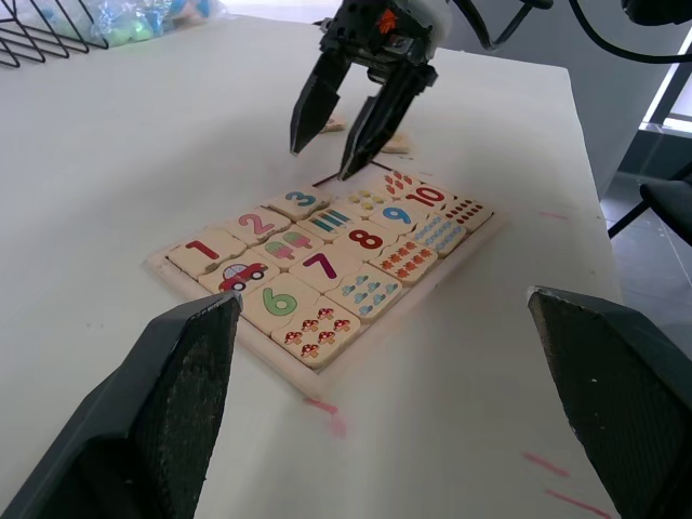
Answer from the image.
Find the red car in the camera frame (x right, y down, z forward) and report its coordinates in millimeters. Answer: (-58, 10, 225)
Suppose the camera sits at the origin with axes x right, y down, z forward. Where, in millimeters, is the tile? Answer: (-76, -7, 242)
